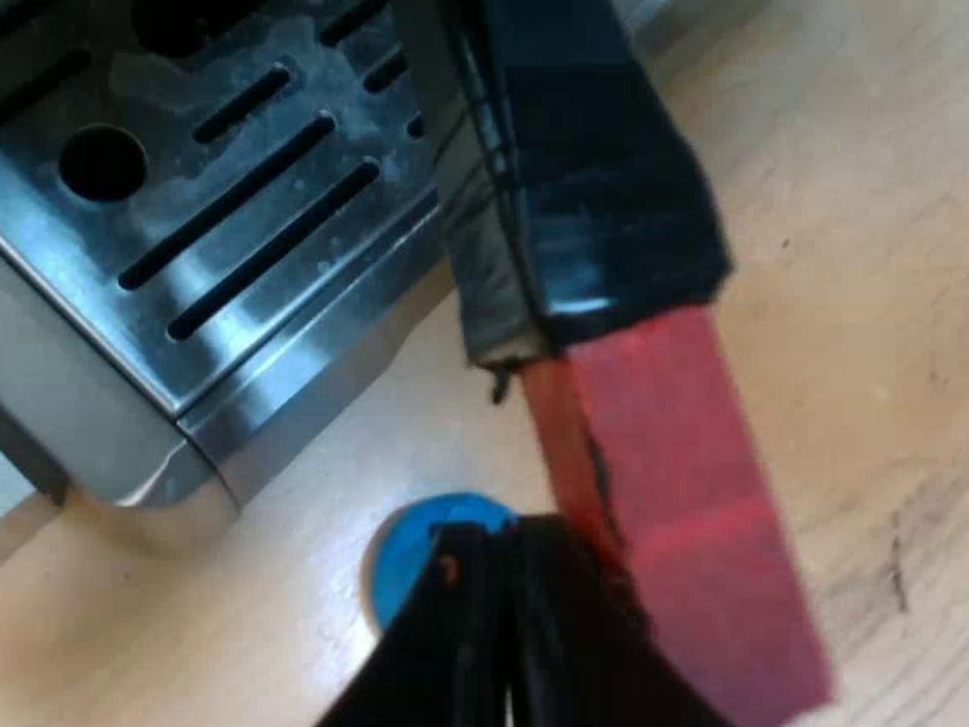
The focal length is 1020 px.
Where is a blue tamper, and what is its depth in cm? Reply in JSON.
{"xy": [405, 551], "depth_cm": 27.9}
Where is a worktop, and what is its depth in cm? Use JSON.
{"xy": [871, 175], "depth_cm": 37.0}
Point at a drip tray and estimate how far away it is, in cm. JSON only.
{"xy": [227, 207], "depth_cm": 24.1}
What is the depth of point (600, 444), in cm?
10.3
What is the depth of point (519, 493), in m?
0.306
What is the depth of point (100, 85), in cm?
23.8
